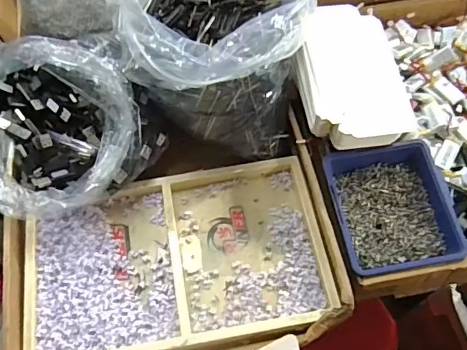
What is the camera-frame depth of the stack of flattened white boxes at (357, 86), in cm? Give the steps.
Edge pixels: (352, 5), (352, 149)
Actual size across the view: about 16.0 cm
Size in the image = 149 - 5 = 144 px
Focal length: about 480 px
Depth = focal length * actual size / size in the image = 480 * 16.0 / 144 = 53.3 cm
